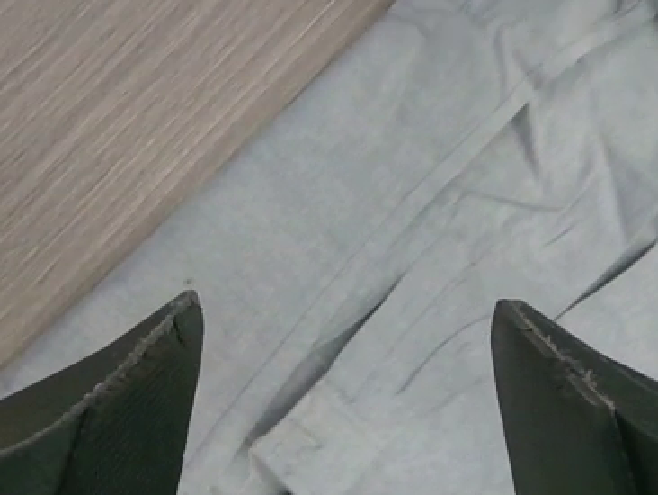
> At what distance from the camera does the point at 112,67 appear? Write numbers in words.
fifteen inches
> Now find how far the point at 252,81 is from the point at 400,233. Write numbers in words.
four inches
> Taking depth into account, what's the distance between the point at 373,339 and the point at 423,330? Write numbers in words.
one inch
